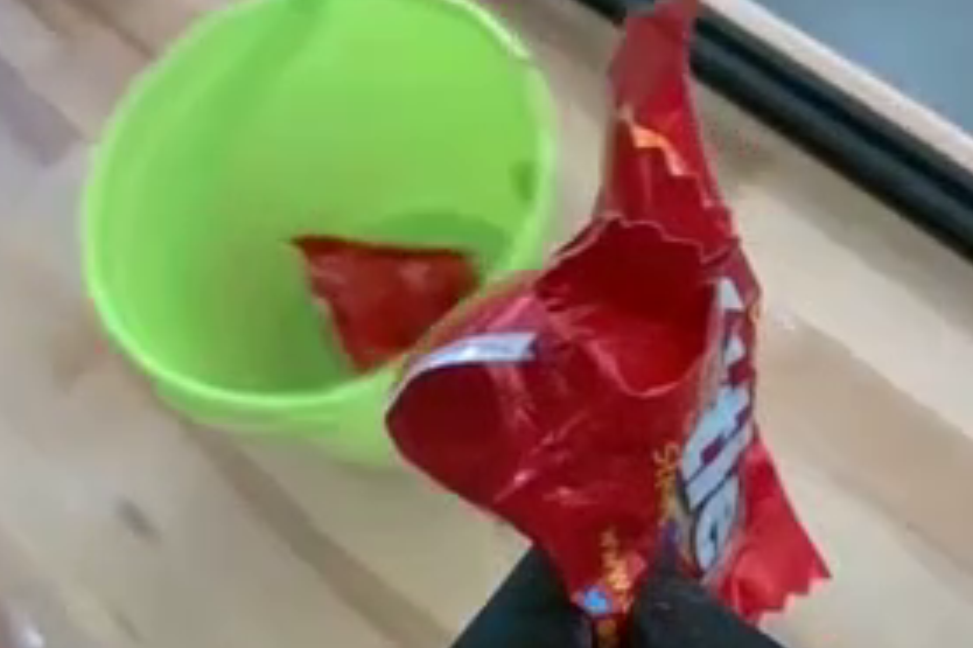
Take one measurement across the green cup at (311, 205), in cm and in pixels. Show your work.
True size ~ 15.0 cm
Edge pixels: (166, 401), (463, 2)
Size in the image = sqrt((463 - 166)**2 + (401 - 2)**2) = 497 px
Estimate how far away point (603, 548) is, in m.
0.098
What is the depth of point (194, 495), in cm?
43.4
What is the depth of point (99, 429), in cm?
45.3
